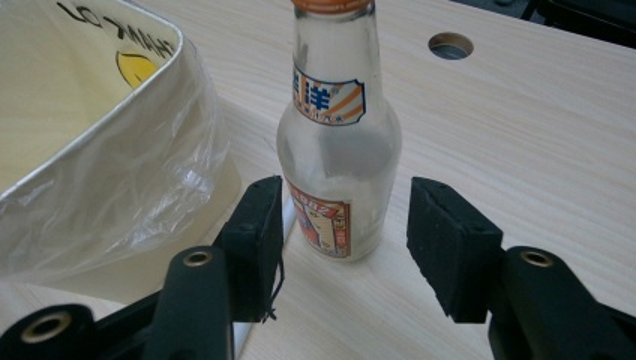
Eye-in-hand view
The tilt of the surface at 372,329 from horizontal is 0 deg.
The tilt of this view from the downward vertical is 32 deg.
